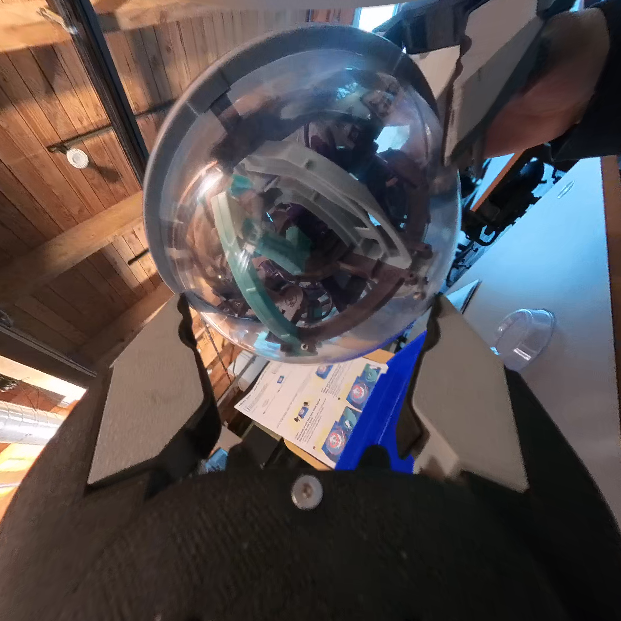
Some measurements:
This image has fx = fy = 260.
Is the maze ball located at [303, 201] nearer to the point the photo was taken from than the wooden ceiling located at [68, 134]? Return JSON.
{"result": true}
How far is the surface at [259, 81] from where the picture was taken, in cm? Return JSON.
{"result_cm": 9.1}
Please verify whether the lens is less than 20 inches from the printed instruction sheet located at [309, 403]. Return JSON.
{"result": false}
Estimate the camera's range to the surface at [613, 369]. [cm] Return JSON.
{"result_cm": 23.8}
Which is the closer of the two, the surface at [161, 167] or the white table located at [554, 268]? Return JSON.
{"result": "surface at [161, 167]"}
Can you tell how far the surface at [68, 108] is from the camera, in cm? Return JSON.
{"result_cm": 183.6}
